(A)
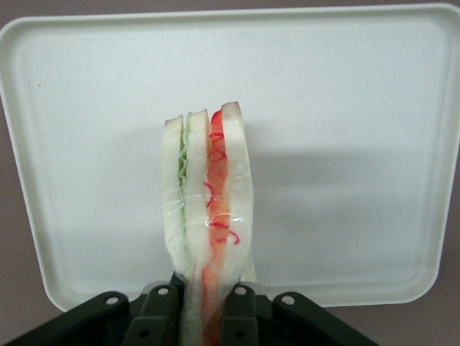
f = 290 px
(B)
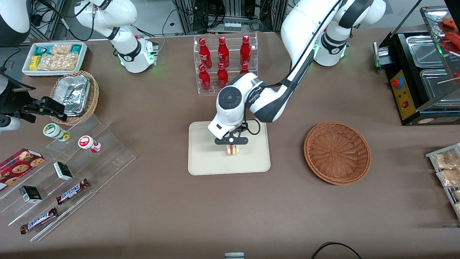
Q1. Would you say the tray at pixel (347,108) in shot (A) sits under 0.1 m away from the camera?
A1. no

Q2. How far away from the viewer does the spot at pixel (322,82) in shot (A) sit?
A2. It's roughly 0.238 m from the lens.

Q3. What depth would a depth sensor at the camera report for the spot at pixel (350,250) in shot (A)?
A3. Looks like 0.274 m.

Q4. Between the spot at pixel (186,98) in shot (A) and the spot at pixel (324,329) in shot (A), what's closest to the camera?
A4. The closer one is the spot at pixel (324,329) in shot (A).

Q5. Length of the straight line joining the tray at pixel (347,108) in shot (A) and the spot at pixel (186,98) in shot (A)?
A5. About 0.137 m apart.

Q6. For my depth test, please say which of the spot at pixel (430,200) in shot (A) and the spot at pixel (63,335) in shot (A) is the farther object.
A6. The spot at pixel (430,200) in shot (A), I'd say.

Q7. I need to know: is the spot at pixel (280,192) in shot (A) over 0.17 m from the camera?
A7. yes

